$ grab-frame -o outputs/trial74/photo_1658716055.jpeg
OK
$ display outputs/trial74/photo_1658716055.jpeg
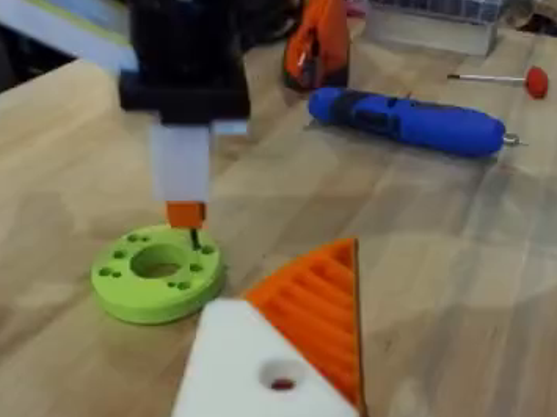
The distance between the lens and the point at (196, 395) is 12.9cm.
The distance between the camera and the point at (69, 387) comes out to 35.4cm.
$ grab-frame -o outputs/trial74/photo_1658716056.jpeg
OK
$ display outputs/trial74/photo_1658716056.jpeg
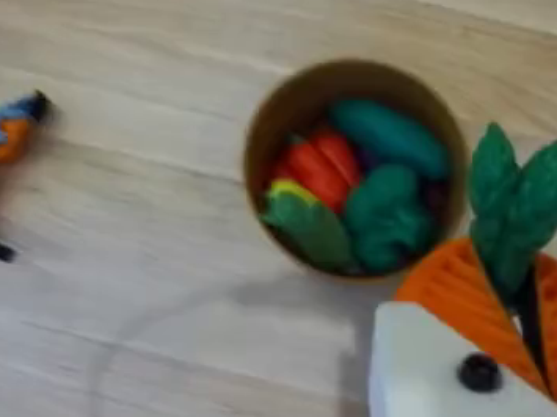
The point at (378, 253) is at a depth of 35.2cm.
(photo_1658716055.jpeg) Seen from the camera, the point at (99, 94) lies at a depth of 70.2cm.
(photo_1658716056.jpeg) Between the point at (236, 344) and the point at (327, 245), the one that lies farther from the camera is the point at (236, 344).
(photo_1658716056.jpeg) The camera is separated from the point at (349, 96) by 38.6cm.
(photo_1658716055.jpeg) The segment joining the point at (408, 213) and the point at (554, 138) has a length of 23.0cm.
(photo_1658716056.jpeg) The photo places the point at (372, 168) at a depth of 38.1cm.
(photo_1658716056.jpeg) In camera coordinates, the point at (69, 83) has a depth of 47.9cm.
